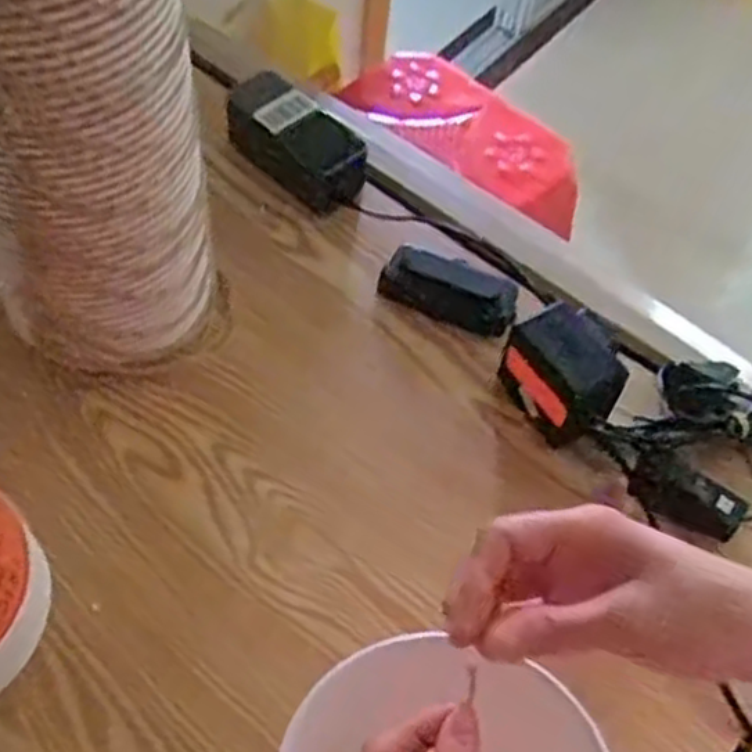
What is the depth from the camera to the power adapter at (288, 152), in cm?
79.5
